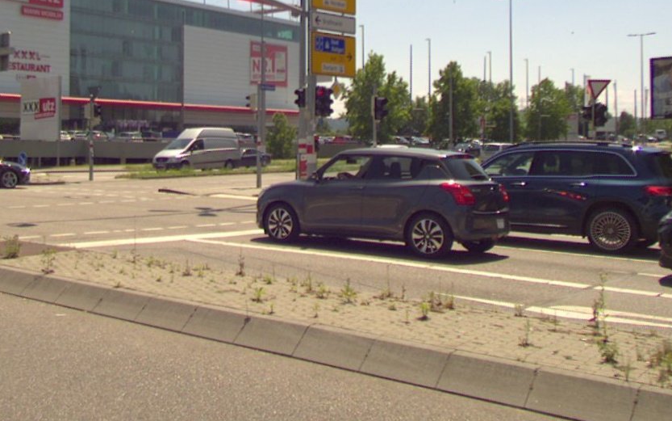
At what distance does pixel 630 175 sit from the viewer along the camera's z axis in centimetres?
1290

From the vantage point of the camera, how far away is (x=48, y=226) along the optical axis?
13.6m

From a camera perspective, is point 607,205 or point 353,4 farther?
point 353,4

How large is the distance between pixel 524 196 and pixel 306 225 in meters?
3.75

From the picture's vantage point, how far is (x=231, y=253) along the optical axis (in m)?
10.7

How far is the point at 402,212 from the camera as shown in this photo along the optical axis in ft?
36.9

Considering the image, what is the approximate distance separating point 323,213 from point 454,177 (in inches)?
78.4

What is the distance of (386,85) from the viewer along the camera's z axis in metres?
80.8

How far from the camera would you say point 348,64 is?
23571 mm

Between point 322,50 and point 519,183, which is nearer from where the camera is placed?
point 519,183

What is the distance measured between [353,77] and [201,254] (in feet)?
46.5

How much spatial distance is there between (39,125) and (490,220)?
47.5 meters

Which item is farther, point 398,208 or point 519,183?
point 519,183

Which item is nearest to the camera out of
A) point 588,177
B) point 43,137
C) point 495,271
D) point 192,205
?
point 495,271

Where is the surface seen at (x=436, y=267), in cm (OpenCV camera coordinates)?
(117, 65, 1016)

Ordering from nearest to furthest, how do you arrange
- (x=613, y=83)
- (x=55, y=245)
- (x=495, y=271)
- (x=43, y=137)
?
(x=495, y=271), (x=55, y=245), (x=613, y=83), (x=43, y=137)

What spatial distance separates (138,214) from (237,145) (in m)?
25.1

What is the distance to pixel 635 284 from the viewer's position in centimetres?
936

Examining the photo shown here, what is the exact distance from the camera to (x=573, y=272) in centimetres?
1044

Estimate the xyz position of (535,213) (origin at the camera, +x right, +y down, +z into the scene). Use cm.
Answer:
(310, 1, 1356)

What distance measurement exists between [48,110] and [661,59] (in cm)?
3648

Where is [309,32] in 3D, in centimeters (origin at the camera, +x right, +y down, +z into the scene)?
(-74, -473, 2195)

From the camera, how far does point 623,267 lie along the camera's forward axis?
11.2 m
